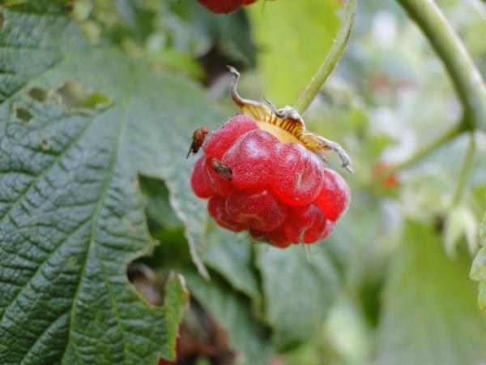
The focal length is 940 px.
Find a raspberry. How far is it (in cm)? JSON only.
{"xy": [270, 176], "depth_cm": 9.8}
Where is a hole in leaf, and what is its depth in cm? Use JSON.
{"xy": [80, 97], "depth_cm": 14.4}
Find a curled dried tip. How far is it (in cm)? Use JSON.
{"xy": [235, 87], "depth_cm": 10.2}
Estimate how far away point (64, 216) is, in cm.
10.9
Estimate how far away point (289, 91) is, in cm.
14.8
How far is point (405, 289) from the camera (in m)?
0.177
